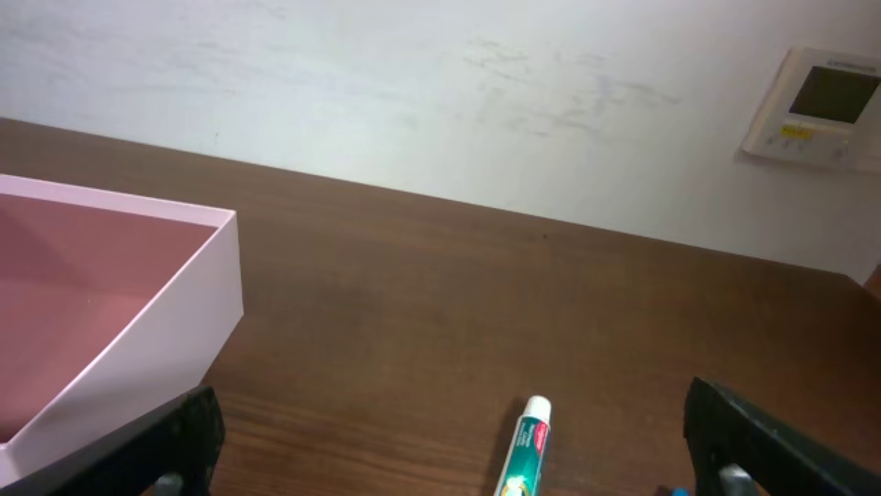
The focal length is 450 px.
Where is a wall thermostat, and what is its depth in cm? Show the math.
Pixel: (815, 106)
Edge pixels: (806, 162), (824, 52)
Apparent size = sqrt((824 - 806)^2 + (162 - 52)^2) = 111 px
Real size: about 12.9 cm
Distance = focal length * real size / apparent size = 450 * 12.9 / 111 = 52.3 cm
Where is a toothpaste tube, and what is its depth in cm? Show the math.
Pixel: (523, 448)
Edge pixels: (510, 444), (546, 450)
Apparent size = sqrt((546 - 510)^2 + (450 - 444)^2) = 36 px
Real size: about 2.2 cm
Distance = focal length * real size / apparent size = 450 * 2.2 / 36 = 27.5 cm
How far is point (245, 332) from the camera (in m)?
0.34
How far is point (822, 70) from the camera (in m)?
0.51
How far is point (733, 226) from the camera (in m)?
0.62
